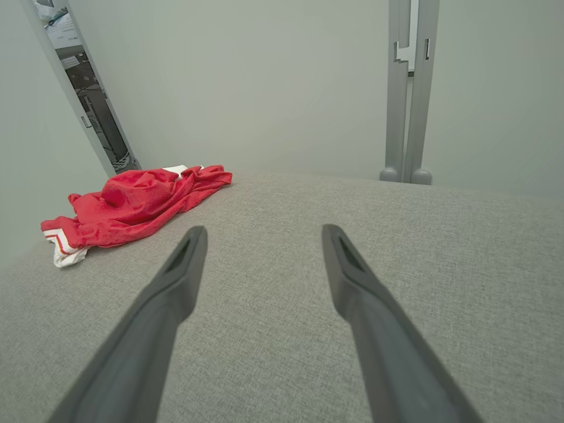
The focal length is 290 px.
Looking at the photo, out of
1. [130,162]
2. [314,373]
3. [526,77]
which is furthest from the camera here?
[130,162]

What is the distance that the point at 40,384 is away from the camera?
22.0 centimetres

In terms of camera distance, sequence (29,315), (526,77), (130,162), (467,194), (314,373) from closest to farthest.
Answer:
1. (314,373)
2. (29,315)
3. (467,194)
4. (526,77)
5. (130,162)

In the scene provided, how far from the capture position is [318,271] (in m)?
0.27

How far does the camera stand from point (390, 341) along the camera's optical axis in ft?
0.23

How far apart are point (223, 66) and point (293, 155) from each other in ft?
0.98

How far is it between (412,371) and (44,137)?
3.182 ft

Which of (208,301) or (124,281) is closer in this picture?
(208,301)

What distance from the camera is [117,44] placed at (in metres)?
0.85

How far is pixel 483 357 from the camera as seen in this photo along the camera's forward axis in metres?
0.19

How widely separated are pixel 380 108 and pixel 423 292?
0.50m

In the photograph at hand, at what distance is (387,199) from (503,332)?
0.614ft

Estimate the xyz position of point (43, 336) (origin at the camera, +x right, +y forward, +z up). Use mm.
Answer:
(-234, 257, -123)

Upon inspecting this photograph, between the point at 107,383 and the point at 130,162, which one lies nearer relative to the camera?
the point at 107,383

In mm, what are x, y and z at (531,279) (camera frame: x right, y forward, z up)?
(189, 233, -52)

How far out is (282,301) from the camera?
24.5cm

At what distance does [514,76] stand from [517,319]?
0.49m

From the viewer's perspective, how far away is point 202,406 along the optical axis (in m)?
0.19

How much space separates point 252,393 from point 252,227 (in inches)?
7.23

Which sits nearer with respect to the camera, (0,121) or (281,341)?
(281,341)

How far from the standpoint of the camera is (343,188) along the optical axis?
40.1cm

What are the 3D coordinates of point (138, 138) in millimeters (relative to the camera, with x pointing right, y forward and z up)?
(-549, 1057, 280)

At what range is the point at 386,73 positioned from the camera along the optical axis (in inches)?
23.56
